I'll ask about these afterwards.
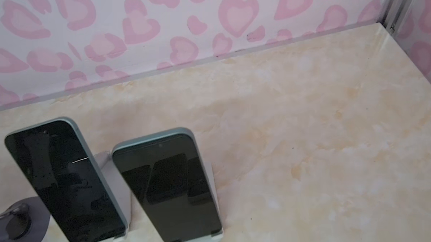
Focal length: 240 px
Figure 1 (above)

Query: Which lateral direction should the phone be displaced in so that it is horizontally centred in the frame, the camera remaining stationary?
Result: right
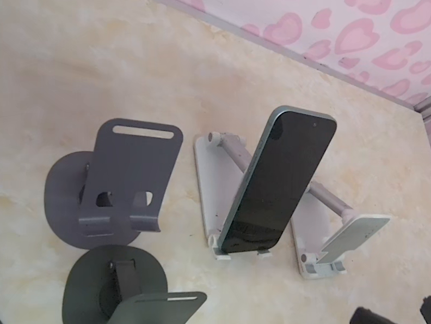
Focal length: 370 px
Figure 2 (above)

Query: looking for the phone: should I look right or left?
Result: right
